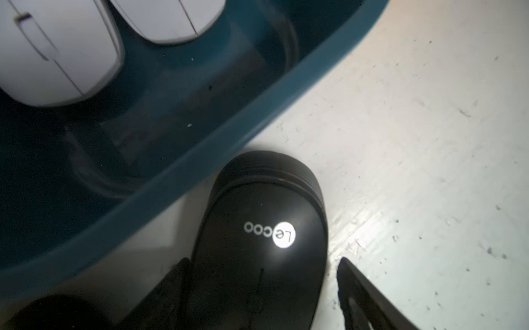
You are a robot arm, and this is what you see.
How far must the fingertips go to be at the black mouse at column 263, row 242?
The gap is 30 millimetres.
